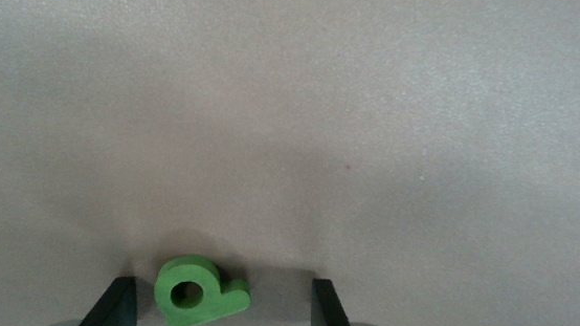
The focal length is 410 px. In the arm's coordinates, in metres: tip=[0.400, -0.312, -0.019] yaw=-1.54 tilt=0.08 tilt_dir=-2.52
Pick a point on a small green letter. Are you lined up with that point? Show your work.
Small green letter: pixel (190, 294)
Spot straight below the gripper: (222, 310)
Offset right in the image: about -0.012 m
Offset up in the image: about 0.013 m
Image right, in the arm's axes = (cos(yaw), sin(yaw)) = (cos(-1.54), sin(-1.54)) = (0.031, -1.000)
Image up, in the arm's axes = (-sin(yaw), cos(yaw)) = (1.000, 0.031)
Move = offset right * image right + offset up * image up = -0.012 * (0.031, -1.000) + 0.013 * (1.000, 0.031) = (0.013, 0.012) m
Goal = tip + move = (0.400, -0.312) + (0.013, 0.012) = (0.413, -0.300) m
Distance to move = sqrt(0.013^2 + 0.012^2) = 0.018 m
Lined up (within 0.02 m)? 0.018 < 0.02, so yes
